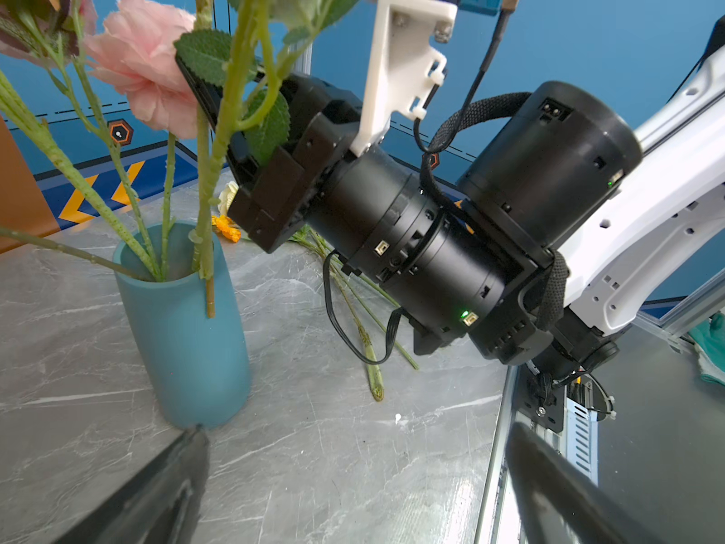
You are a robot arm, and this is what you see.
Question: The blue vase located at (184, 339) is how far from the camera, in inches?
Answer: about 9.5 inches

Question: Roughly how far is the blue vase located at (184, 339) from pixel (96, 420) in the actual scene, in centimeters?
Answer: about 19.8 centimeters

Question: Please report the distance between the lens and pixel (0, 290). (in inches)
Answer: about 15.8 inches

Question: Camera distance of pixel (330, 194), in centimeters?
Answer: about 14.9 centimeters

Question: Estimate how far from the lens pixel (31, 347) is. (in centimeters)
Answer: about 36.3 centimeters

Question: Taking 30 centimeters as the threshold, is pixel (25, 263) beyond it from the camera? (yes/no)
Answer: yes

